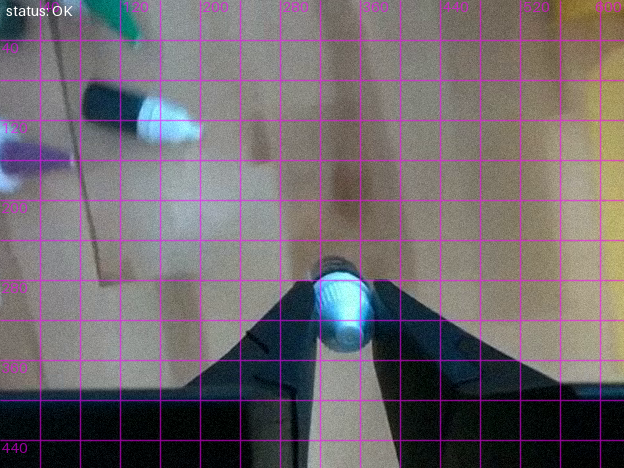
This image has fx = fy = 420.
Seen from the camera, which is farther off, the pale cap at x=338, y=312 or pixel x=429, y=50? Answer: pixel x=429, y=50
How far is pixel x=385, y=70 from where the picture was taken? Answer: around 0.195 metres
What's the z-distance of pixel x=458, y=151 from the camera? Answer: around 0.200 metres
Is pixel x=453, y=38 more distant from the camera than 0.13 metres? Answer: yes
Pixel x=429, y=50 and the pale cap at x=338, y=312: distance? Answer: around 0.152 metres
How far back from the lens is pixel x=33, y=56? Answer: around 0.183 metres
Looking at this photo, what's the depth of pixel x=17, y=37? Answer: around 0.178 metres
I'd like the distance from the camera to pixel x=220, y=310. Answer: around 0.196 metres
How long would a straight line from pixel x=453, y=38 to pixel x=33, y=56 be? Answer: around 0.190 metres
